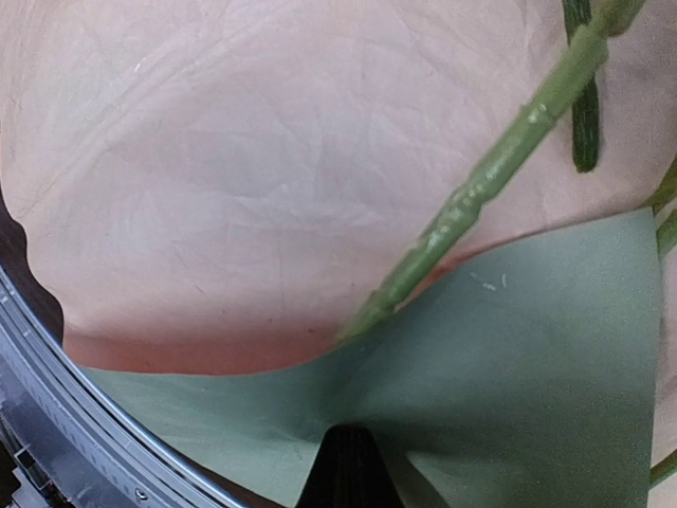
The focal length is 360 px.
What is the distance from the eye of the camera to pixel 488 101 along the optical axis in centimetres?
5.5

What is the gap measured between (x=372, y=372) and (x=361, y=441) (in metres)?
0.019

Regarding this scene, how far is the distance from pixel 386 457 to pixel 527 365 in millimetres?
47

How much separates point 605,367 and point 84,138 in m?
0.155

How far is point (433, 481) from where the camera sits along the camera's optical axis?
0.083 m

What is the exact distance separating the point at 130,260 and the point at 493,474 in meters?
0.120

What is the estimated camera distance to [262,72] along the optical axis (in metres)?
0.066

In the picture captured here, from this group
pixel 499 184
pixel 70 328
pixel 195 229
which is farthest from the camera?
pixel 70 328

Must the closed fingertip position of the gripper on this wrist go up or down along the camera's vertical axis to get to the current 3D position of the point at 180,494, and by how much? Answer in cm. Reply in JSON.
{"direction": "down", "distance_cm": 8.0}

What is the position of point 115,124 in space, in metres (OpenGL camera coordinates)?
(-0.064, 0.036, -0.083)

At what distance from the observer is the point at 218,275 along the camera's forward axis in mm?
86

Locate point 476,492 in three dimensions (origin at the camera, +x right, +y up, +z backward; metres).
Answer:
(0.037, -0.067, -0.080)

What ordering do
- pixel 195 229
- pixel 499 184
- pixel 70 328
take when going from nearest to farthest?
pixel 499 184, pixel 195 229, pixel 70 328

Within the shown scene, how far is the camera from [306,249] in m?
0.075

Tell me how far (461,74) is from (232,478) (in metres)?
0.145

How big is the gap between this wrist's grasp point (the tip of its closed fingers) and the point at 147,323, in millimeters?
75

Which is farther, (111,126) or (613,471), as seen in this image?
(111,126)

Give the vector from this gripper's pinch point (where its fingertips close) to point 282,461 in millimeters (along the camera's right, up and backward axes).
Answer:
(-22, -15, -11)

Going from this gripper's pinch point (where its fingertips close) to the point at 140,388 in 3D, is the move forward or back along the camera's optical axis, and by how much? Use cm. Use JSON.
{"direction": "forward", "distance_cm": 2.4}

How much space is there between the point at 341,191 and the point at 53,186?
115mm

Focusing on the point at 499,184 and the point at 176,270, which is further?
the point at 176,270

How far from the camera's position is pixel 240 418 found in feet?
0.341

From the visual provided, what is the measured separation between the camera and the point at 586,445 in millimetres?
66

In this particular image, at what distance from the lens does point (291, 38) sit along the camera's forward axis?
0.062m

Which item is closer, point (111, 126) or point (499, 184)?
point (499, 184)

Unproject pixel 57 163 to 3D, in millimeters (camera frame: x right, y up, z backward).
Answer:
(-104, 32, -98)

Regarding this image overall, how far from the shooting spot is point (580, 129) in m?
0.051
